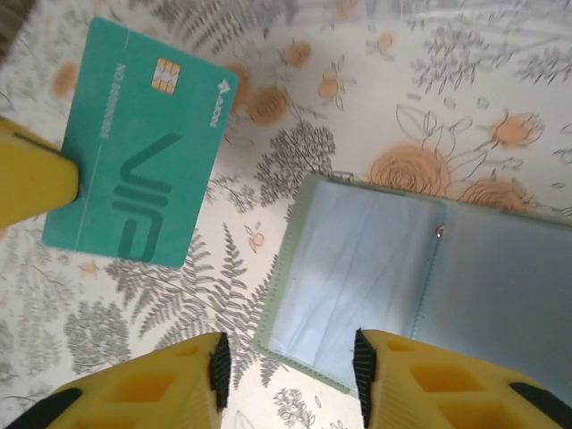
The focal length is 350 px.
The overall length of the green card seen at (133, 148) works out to 3.2 in.
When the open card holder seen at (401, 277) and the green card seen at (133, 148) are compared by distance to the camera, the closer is the green card.
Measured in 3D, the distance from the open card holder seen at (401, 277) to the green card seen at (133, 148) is 5.1 in.
